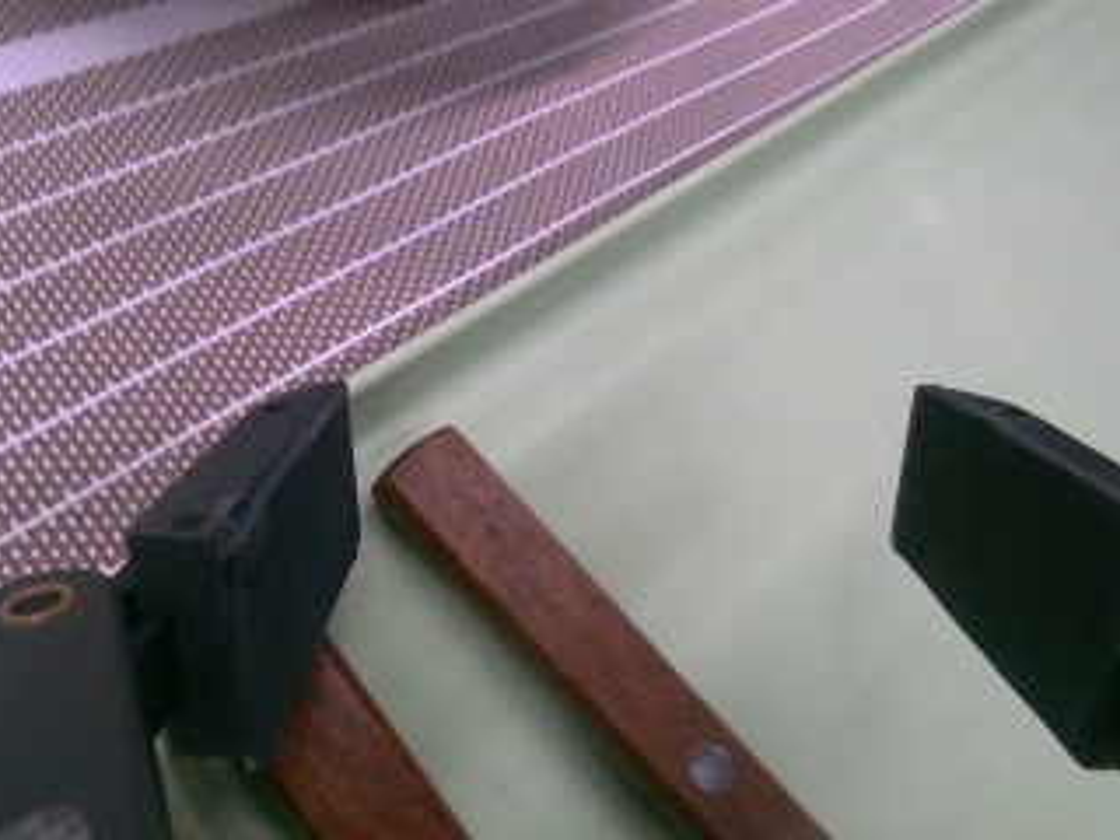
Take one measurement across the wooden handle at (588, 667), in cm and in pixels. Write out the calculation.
True size ≈ 1.4 cm
Edges: (563, 691), (632, 627)
Size in the image = √((632 - 563)² + (691 - 627)²) = 94 px
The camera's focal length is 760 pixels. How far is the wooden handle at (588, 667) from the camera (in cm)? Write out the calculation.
Distance from the camera = focal length × true size / size in the image = 760 × 1.4 / 94 = 11.3 cm
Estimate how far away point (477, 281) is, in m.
0.146
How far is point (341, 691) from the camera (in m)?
0.098
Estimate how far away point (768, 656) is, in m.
0.126
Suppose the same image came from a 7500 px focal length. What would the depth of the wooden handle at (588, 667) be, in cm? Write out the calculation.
Distance from the camera = focal length × true size / size in the image = 7500 × 1.4 / 94 = 111.7 cm
